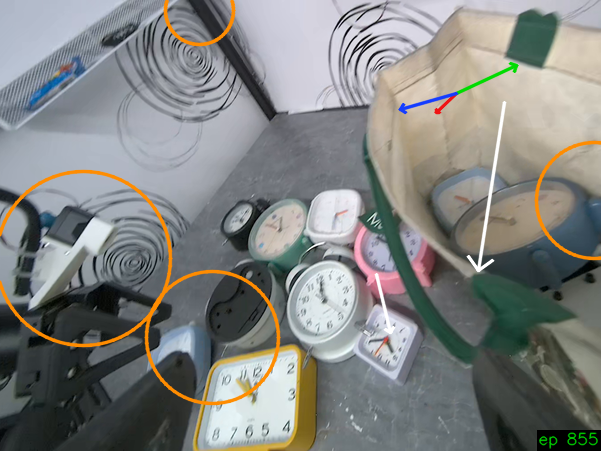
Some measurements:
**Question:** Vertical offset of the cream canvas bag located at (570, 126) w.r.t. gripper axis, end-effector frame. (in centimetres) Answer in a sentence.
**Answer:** I'd say 2.2 cm up.

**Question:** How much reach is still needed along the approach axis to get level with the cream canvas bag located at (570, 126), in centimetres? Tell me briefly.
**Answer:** Looks like 19.2 cm.

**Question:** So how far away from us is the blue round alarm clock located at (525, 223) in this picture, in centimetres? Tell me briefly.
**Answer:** Estimated at 28.6 cm.

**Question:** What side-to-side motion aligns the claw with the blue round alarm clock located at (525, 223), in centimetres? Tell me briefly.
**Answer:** Just about 18.2 cm right.

